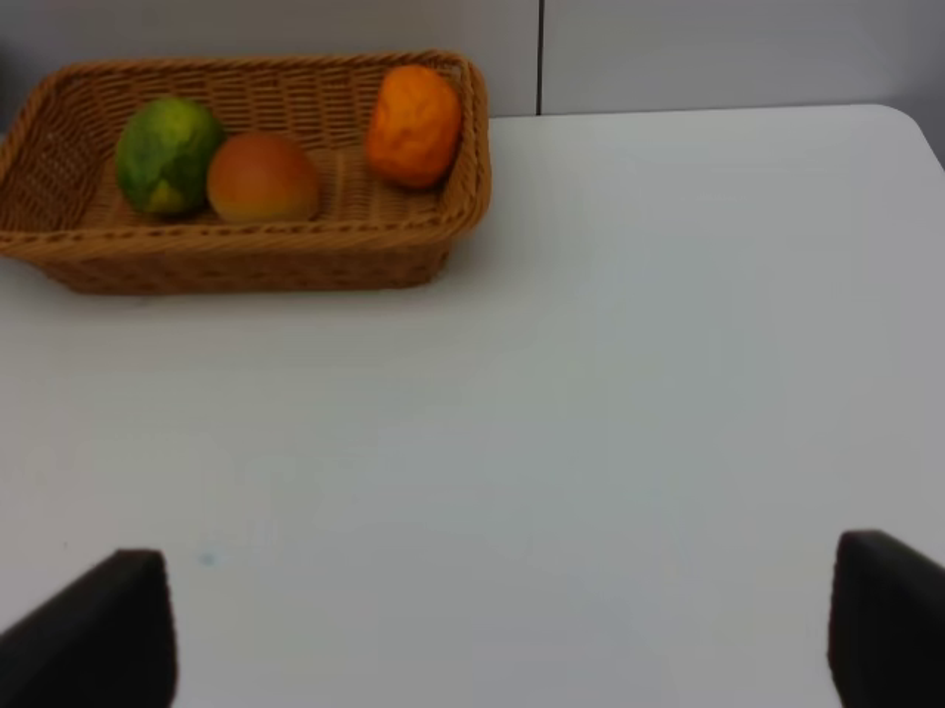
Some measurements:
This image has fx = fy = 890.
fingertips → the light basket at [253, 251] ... 398mm
